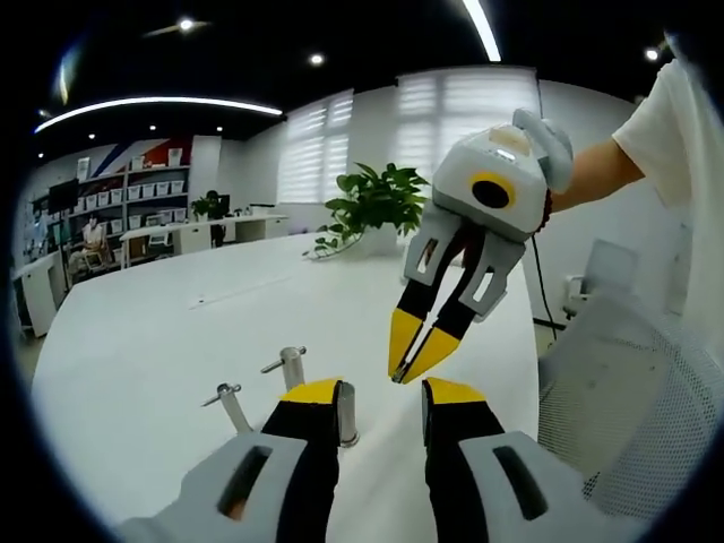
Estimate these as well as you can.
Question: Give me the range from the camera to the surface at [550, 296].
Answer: about 1.93 m

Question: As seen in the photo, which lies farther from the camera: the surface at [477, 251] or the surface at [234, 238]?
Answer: the surface at [234, 238]

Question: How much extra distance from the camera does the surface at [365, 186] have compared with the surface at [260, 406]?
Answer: about 0.69 m

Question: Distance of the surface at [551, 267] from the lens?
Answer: about 1.88 m

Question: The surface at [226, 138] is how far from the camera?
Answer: about 4.10 m

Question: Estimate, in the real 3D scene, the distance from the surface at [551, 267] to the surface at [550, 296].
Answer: about 0.30 m

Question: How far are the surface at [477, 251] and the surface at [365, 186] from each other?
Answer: about 0.80 m

